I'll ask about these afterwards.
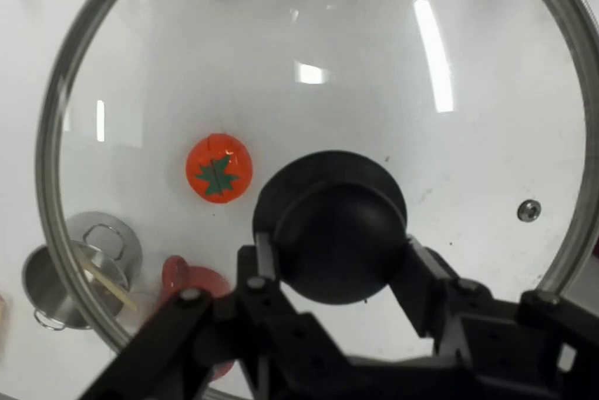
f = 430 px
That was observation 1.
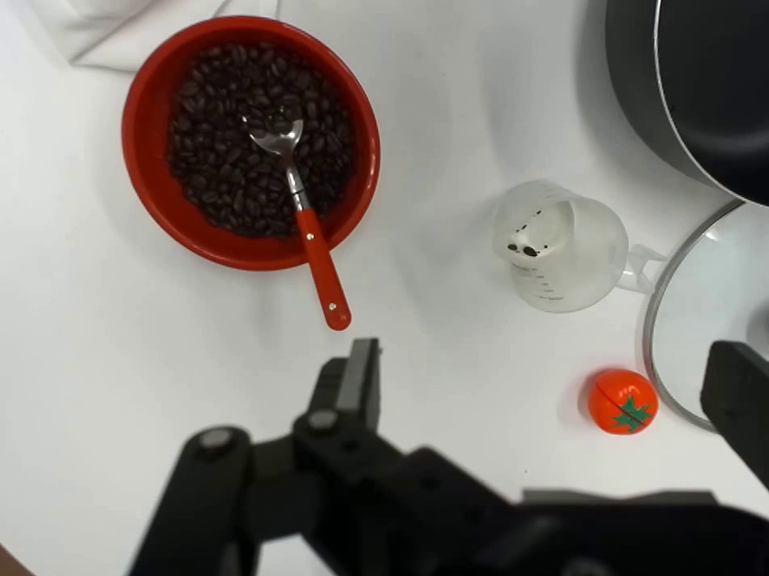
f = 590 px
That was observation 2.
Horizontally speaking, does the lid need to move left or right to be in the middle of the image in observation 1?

right

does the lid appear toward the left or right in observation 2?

right

